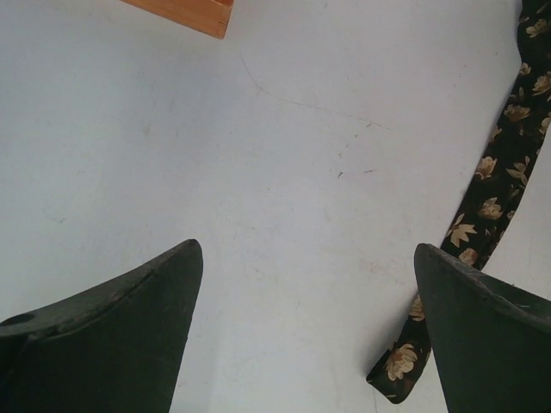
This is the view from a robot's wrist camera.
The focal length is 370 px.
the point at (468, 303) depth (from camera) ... 9.3 centimetres.
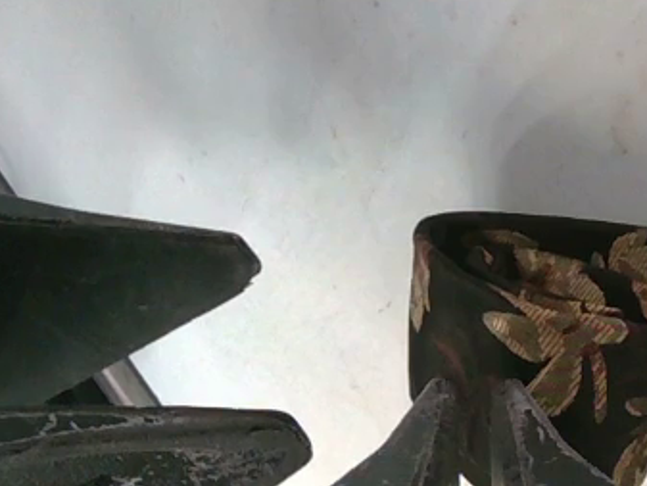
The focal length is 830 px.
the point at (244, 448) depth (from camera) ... 15.2 centimetres.
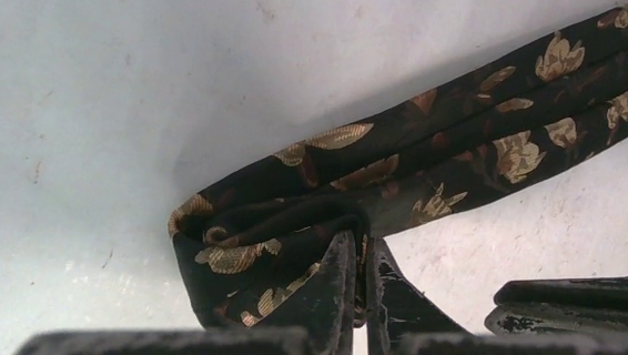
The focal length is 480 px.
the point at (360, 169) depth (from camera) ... 16.6 centimetres.
